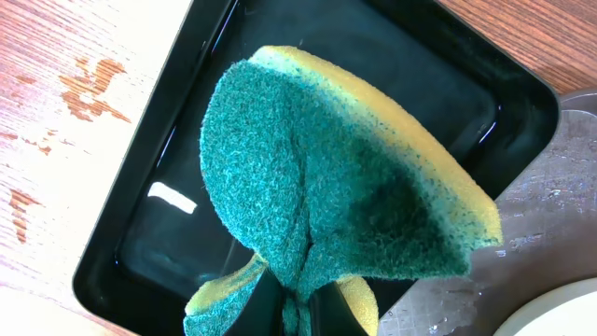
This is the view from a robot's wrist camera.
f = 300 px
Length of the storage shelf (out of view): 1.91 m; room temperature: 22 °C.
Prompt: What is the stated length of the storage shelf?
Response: The stated length of the storage shelf is 1.91 m.

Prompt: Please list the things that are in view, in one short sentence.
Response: In view are a green and yellow sponge, a black tray, a wooden surface, dark gripper fingers, a greyish-brown object and part of a white rounded object.

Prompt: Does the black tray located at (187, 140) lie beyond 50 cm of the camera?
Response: no

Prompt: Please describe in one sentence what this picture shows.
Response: The picture shows a dark gripper at a soft, bent, two-coloured item above a shallow container on a wooden surface, with other items partly visible at the right.

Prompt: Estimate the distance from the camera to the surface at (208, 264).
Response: 23.4 cm

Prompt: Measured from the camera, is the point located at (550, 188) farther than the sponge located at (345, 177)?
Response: yes

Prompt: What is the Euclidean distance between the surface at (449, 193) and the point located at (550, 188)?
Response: 19.3 cm

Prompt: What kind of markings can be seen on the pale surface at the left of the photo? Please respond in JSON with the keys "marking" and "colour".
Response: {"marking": "irregular patches", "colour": "brown"}

